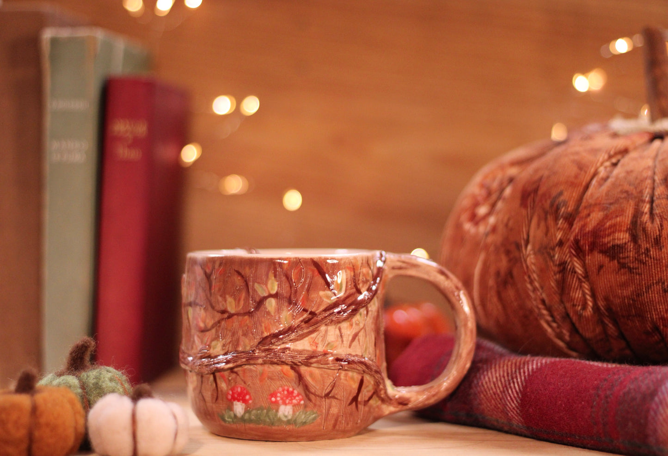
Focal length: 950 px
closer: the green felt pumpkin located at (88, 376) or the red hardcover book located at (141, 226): The green felt pumpkin
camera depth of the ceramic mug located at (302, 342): 407 mm
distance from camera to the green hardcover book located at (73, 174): 519 mm
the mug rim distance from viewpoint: 451 mm
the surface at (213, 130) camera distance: 611 mm
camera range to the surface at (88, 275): 518 mm
